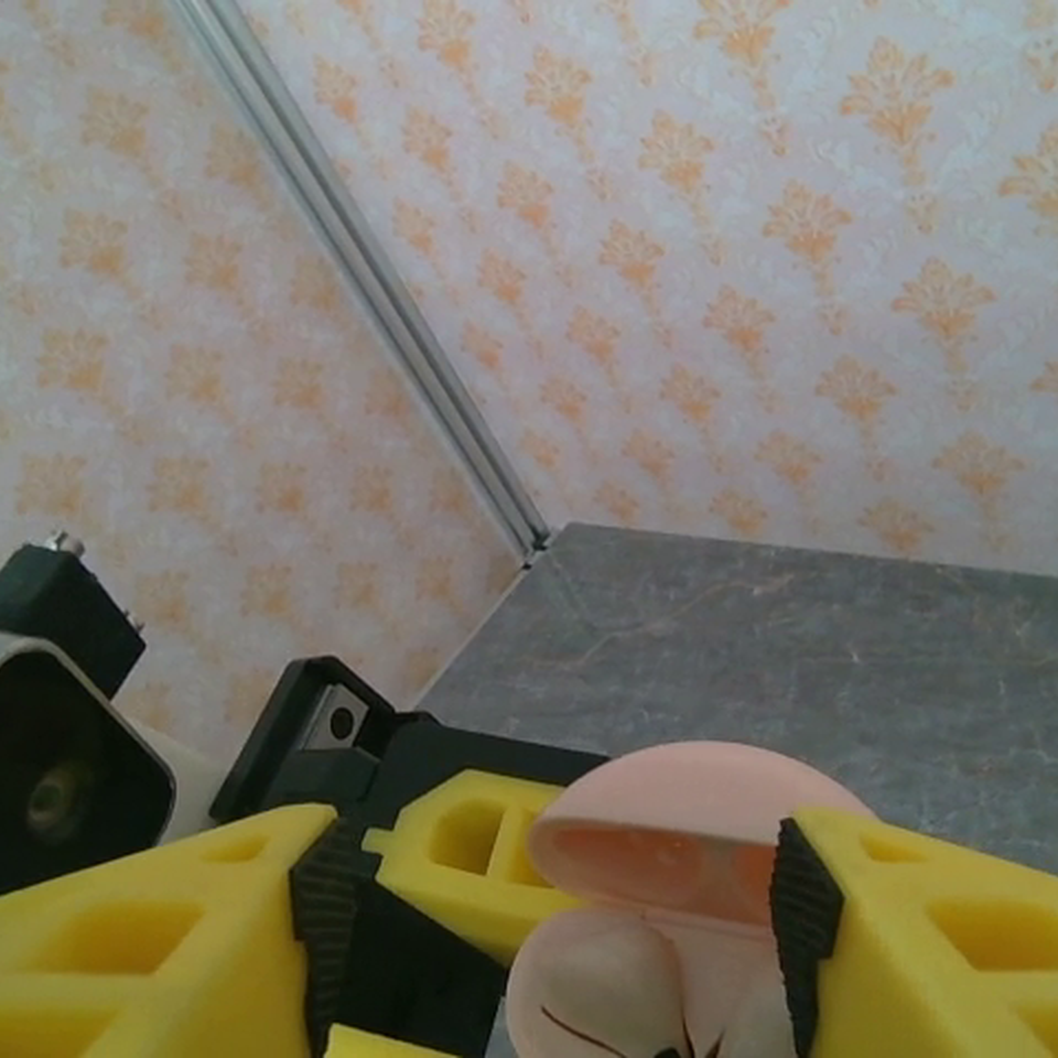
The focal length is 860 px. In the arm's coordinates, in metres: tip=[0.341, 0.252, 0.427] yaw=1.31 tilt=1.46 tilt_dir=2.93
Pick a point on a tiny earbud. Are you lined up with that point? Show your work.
Tiny earbud: pixel (611, 997)
Where the gripper would land if it went straight down: (639, 946)
Error right in the image: about -0.005 m
Error up in the image: about -0.004 m
Image right, in the arm's axes = (cos(yaw), sin(yaw)) = (cos(1.31), sin(1.31)) = (0.258, 0.966)
Image up, in the arm's axes = (-sin(yaw), cos(yaw)) = (-0.966, 0.258)
Move = error right * image right + error up * image up = -0.005 * (0.258, 0.966) + (-0.004) * (-0.966, 0.258) = (0.003, -0.006) m
Goal = tip + move = (0.341, 0.252) + (0.003, -0.006) = (0.344, 0.246) m
Distance to move = sqrt(0.003^2 + (-0.006)^2) = 0.007 m
Lined up (within 0.02 m)? 0.007 < 0.02, so yes
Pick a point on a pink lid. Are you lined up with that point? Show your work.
Pink lid: pixel (666, 827)
Where the gripper would land if it went straight down: (639, 946)
Error right in the image: about 0.009 m
Error up in the image: about 0.005 m
Image right, in the arm's axes = (cos(yaw), sin(yaw)) = (cos(1.31), sin(1.31)) = (0.258, 0.966)
Image up, in the arm's axes = (-sin(yaw), cos(yaw)) = (-0.966, 0.258)
Move = error right * image right + error up * image up = 0.009 * (0.258, 0.966) + 0.005 * (-0.966, 0.258) = (-0.003, 0.010) m
Goal = tip + move = (0.341, 0.252) + (-0.003, 0.010) = (0.338, 0.262) m
Distance to move = sqrt((-0.003)^2 + 0.010^2) = 0.010 m
Lined up (within 0.02 m)? 0.010 < 0.02, so yes
